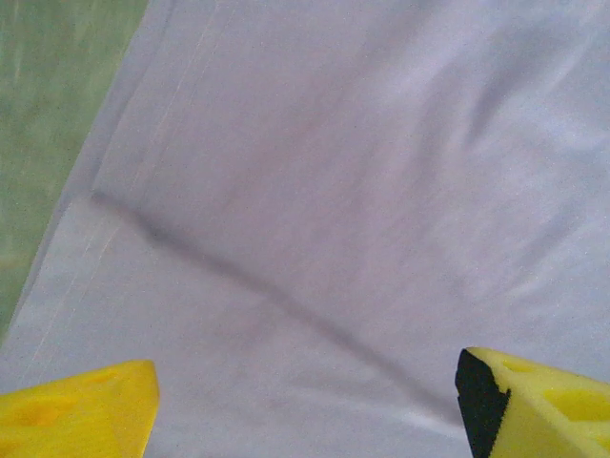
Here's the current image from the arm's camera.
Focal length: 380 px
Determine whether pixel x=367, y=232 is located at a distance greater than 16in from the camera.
No
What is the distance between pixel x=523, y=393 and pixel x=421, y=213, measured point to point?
Around 4.4in
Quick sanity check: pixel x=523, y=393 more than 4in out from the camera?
No
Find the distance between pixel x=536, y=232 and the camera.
Around 7.0in
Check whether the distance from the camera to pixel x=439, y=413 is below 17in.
Yes
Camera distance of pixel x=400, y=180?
Around 6.7in
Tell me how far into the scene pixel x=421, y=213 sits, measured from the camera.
Around 6.8in
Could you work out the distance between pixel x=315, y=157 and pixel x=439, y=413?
Around 5.5in
